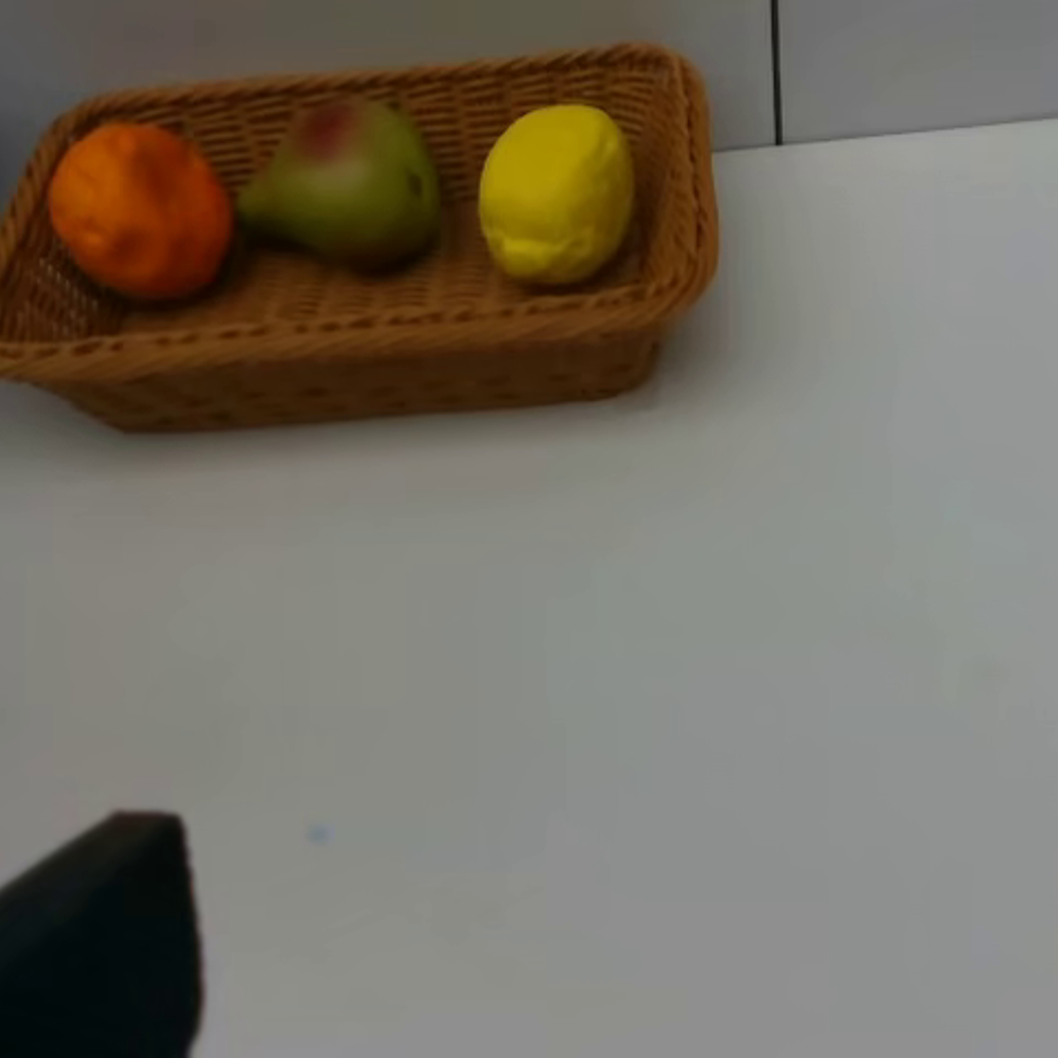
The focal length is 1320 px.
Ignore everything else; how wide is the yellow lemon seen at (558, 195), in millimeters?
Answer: About 68mm.
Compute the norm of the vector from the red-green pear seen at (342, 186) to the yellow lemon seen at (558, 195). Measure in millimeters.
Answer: About 93mm.
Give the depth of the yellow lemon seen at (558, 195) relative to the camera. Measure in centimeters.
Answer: About 54.2cm.
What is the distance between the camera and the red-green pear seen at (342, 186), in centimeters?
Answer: About 55.7cm.
